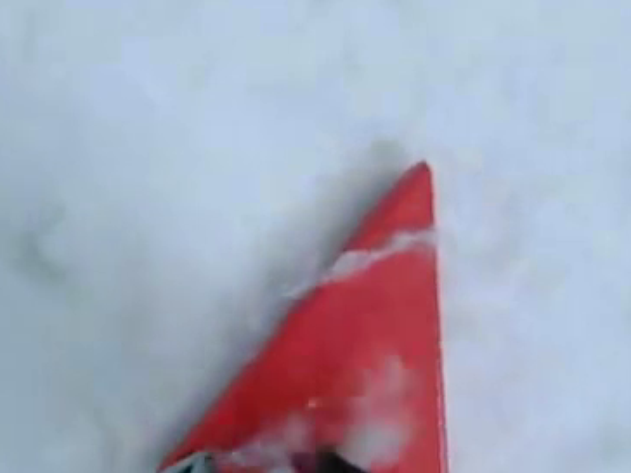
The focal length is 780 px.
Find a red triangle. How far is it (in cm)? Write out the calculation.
Pixel: (347, 376)
Edge pixels: (281, 324), (445, 458)
Apparent span = sqrt((445 - 281)**2 + (458 - 324)**2) = 212 px
Real span ~ 3.4 cm
Distance from the camera = focal length * real span / apparent span = 780 * 3.4 / 212 = 12.5 cm
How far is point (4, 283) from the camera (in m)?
0.124
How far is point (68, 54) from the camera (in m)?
0.117
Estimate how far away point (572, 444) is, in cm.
13.2
